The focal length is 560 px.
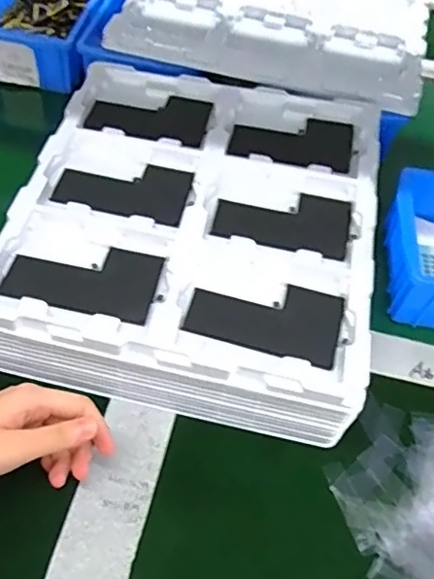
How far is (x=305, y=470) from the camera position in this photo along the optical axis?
1.292 ft

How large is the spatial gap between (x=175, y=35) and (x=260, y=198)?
0.23 metres

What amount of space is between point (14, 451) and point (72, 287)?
0.13 m

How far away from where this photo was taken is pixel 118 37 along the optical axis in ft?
1.94

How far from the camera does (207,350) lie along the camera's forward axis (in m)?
0.37

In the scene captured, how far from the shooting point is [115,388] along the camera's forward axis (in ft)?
1.32

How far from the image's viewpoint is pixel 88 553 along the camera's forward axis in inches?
13.29

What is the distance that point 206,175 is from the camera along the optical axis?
18.95 inches

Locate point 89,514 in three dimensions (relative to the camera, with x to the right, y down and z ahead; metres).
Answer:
(-0.085, 0.150, 0.353)

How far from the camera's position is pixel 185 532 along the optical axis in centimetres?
35.5

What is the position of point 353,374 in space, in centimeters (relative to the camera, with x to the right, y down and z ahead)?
(8.9, 5.7, 37.2)

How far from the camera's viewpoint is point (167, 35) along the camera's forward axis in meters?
0.60

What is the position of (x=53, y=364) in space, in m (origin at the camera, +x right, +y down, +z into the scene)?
(-0.119, 0.055, 0.393)

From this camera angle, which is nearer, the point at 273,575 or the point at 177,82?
the point at 273,575

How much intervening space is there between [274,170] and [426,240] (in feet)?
0.52

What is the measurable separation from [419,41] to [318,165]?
23.1 centimetres

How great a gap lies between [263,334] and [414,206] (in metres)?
0.20

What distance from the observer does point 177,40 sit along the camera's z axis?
0.60 m

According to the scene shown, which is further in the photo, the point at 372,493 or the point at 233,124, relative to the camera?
the point at 233,124

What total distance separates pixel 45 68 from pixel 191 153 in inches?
9.81

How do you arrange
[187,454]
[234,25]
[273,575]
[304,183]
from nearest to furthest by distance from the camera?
[273,575] < [187,454] < [304,183] < [234,25]

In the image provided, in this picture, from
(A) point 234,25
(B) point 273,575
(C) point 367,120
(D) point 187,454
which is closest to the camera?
(B) point 273,575

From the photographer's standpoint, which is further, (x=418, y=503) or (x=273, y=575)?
(x=418, y=503)
